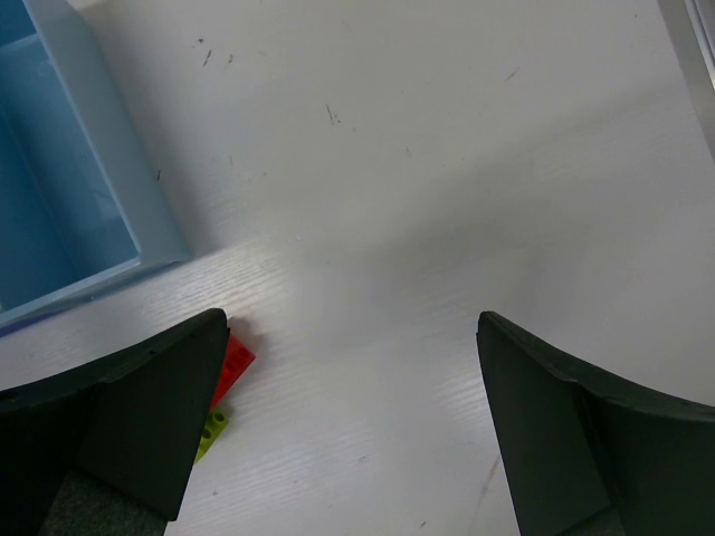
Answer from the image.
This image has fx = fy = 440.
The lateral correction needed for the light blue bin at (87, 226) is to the left.
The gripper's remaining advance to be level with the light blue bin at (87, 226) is 4.3 in.
